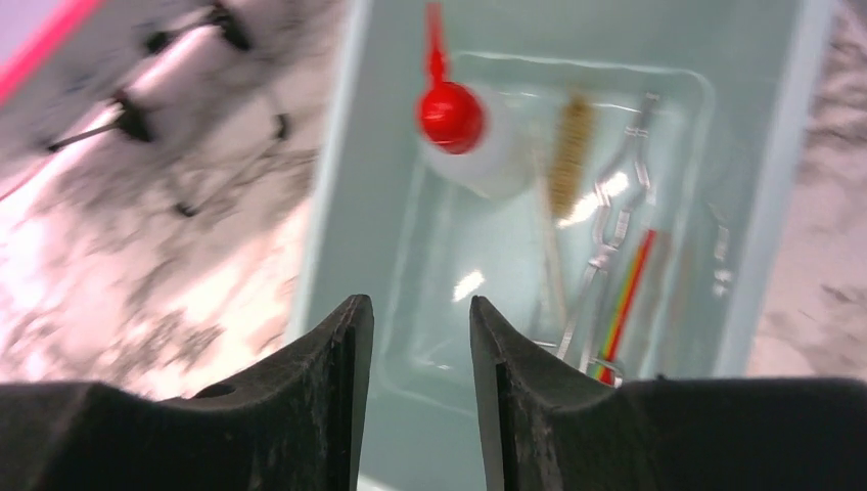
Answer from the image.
Prompt: Would the pink strip survive a crop that discards everything to the right of the gripper?
Response: yes

Prompt: If the pink strip were slid straight up to the top edge of the photo, would it still be in the right half?
Response: no

